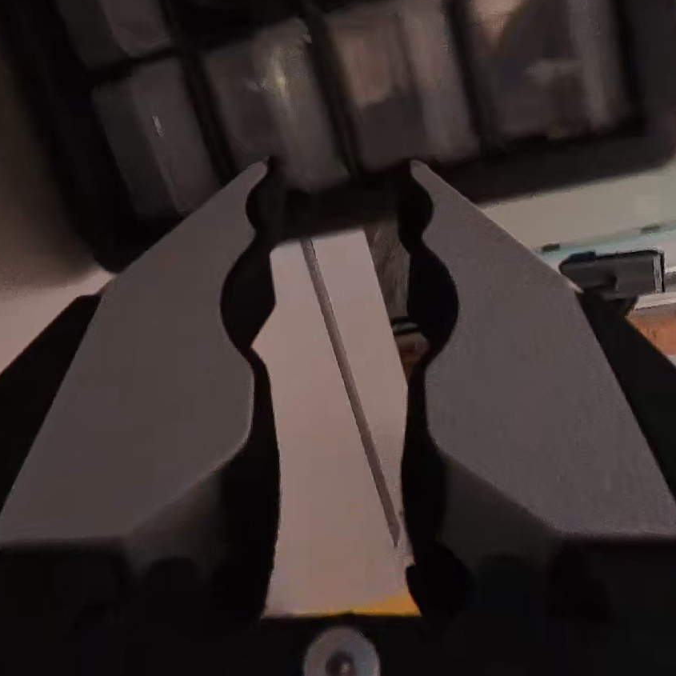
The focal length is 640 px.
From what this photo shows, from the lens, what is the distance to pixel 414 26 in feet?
0.600

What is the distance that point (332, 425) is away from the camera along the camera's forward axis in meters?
0.485

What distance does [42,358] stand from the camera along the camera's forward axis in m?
0.087

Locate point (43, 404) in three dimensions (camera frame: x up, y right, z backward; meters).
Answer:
(-0.007, -0.035, -0.081)

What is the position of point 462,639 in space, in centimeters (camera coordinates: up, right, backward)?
(-2.3, 1.0, -5.7)

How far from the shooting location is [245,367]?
0.278ft

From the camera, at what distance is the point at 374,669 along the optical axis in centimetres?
5.7

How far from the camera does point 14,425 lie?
0.079m

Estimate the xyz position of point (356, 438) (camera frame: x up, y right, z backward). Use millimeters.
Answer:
(-72, 16, -534)

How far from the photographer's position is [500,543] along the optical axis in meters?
0.072

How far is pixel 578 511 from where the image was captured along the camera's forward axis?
0.069m

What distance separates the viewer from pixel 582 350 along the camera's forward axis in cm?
8.6
